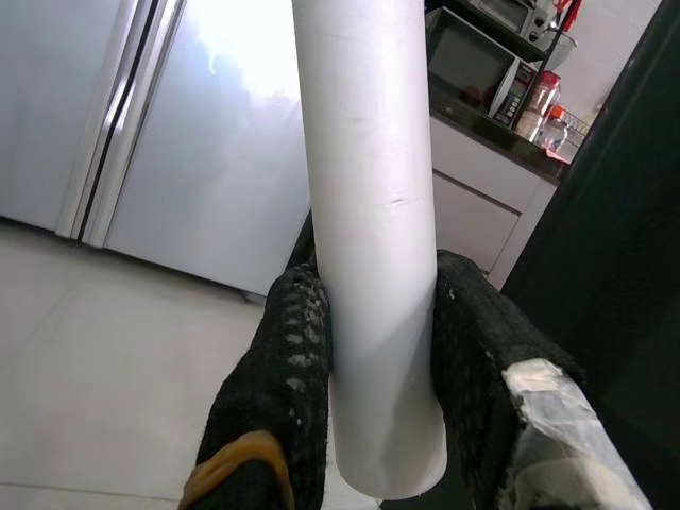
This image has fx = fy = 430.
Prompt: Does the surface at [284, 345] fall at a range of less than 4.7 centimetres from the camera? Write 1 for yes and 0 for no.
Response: 0

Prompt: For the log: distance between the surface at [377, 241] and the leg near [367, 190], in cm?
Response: Around 1.0 centimetres.

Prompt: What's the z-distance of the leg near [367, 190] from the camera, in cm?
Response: Around 7.9 centimetres.

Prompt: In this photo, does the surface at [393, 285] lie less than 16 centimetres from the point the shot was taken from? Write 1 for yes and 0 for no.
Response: 1

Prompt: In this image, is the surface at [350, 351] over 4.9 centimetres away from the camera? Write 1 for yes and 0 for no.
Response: 1

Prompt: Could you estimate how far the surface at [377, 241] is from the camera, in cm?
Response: Around 8.0 centimetres.

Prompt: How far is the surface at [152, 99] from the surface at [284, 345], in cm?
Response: Around 102.4 centimetres.

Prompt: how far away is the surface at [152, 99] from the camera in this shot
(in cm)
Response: Around 93.5 centimetres.

